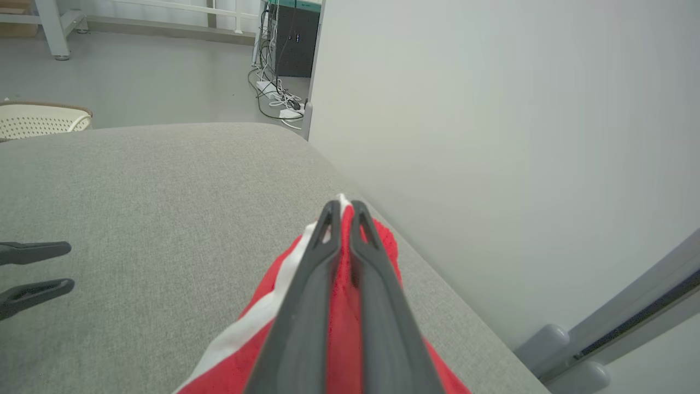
distance camera to the spot at (x=167, y=287) (cm) = 21.4
range to the desk at (x=136, y=191) (cm) = 29.1
depth reading for the spot at (x=252, y=268) (cm) = 24.7
the spot at (x=611, y=120) range from camera (cm) = 34.6
Euclidean distance the spot at (x=98, y=283) to the desk at (x=136, y=191) (cm) = 12.0
which nearer the spot at (x=98, y=283) vs the spot at (x=209, y=14) = spot at (x=98, y=283)
distance from camera to the spot at (x=115, y=377) (cm) = 15.9
sensor-to-spot at (x=269, y=255) distance (cm) = 26.3
